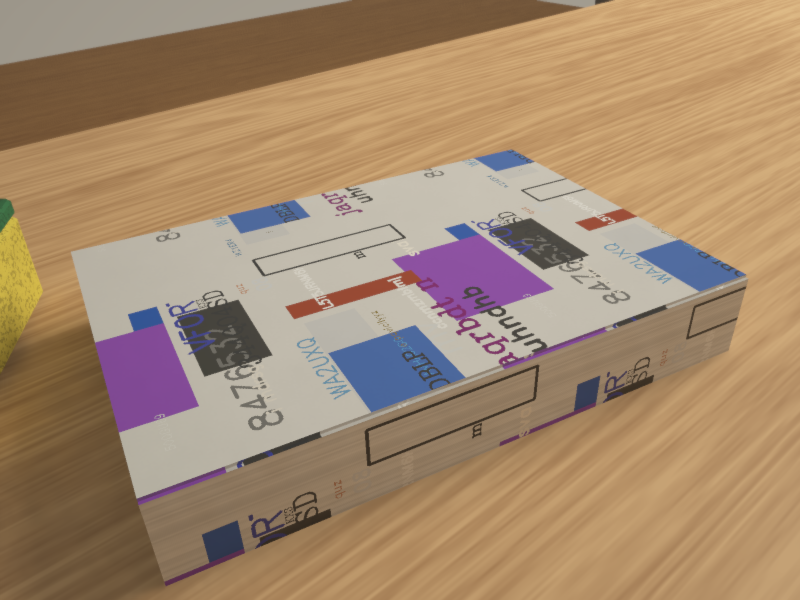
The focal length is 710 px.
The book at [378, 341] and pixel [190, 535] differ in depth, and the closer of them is pixel [190, 535].
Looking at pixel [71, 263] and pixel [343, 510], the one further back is pixel [71, 263].
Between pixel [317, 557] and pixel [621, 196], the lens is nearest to pixel [317, 557].
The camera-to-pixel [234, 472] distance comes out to 15.5 centimeters.
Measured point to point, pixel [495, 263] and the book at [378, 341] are 5.4 centimeters apart.
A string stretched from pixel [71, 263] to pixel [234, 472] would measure 17.6 centimeters.
